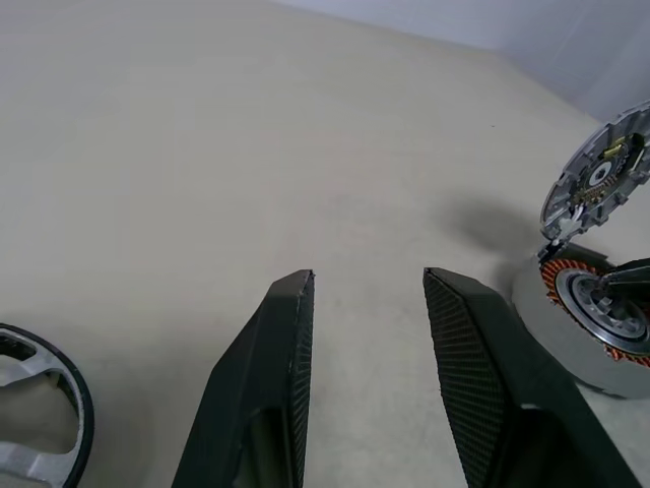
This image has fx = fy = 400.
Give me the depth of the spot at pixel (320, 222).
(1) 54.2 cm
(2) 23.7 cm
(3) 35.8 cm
(2)
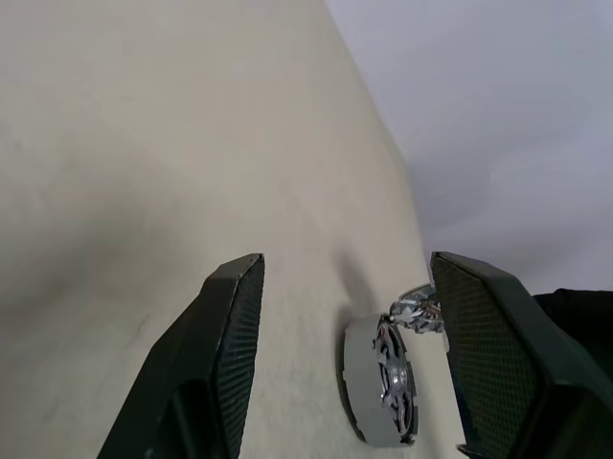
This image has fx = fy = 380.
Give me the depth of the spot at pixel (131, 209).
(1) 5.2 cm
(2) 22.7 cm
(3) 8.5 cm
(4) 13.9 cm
(4)
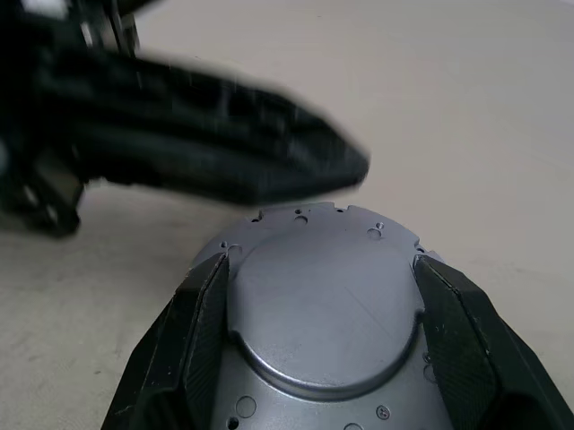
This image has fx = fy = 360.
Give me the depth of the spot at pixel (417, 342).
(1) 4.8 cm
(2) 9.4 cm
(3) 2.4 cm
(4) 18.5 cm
(2)
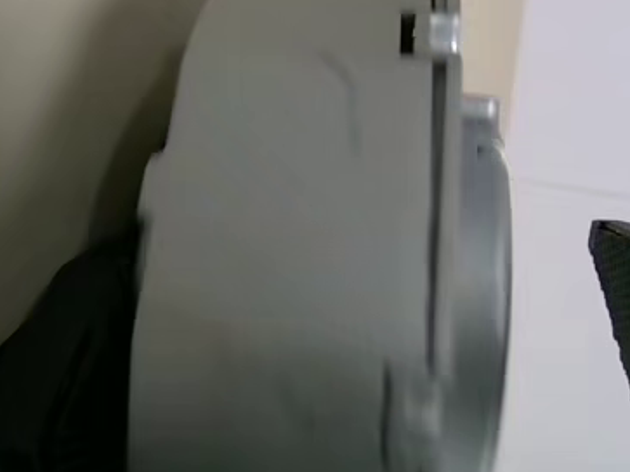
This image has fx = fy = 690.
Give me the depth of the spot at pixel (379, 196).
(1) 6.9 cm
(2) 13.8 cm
(1)
